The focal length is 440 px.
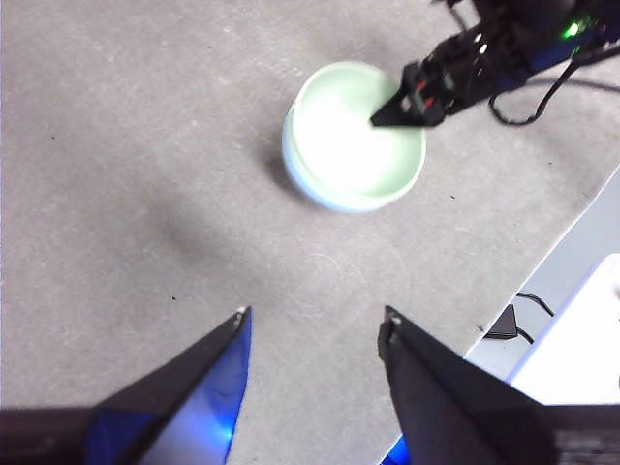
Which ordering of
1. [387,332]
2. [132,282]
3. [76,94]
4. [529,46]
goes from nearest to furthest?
[387,332] → [529,46] → [132,282] → [76,94]

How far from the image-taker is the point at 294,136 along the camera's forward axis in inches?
16.22

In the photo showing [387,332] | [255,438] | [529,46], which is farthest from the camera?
[255,438]

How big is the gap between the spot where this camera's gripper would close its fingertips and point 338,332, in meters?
0.343

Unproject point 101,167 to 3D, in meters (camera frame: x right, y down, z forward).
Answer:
(-0.246, -0.076, 0.504)

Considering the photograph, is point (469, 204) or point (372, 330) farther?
point (469, 204)

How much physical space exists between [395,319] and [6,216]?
19.44 inches

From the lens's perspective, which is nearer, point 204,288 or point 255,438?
point 255,438

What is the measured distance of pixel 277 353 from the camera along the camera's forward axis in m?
0.449

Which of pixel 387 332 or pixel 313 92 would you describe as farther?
pixel 313 92

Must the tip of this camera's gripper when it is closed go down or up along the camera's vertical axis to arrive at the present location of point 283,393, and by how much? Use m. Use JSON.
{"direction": "down", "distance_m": 0.131}

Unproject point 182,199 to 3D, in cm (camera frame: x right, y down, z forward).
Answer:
(-15.3, -3.9, 50.3)

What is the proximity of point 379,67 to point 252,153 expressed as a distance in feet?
0.773

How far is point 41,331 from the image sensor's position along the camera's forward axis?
425 millimetres

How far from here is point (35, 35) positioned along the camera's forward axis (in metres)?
0.565

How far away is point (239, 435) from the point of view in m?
0.414

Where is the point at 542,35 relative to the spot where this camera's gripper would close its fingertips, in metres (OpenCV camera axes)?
(0.175, -0.181, 0.210)

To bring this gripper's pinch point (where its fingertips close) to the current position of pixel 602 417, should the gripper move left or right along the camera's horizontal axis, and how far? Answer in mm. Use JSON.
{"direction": "right", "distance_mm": 36}

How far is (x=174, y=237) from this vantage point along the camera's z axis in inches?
18.97

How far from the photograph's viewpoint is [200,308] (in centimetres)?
45.5

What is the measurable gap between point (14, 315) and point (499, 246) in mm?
531

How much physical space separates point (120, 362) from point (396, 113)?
0.367m

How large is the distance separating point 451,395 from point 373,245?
1.420 feet

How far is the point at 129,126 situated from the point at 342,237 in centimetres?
28.9

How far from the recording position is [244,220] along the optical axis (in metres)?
0.503

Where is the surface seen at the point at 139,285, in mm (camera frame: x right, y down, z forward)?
(-184, 54, 455)

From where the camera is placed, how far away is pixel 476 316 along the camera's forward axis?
495 mm
